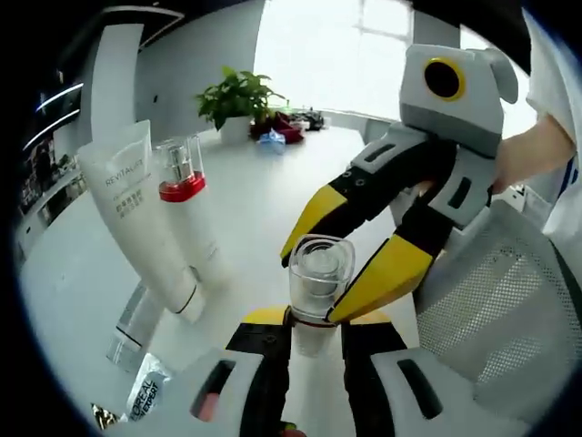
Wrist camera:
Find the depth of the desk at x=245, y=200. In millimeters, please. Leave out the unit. 368
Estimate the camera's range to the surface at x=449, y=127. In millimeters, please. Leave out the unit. 86
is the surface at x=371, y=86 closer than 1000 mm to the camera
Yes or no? no
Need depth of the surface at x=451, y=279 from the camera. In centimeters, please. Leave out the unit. 18.2
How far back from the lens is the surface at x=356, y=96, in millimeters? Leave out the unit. 1731
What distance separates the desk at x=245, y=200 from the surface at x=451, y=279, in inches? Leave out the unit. 14.6
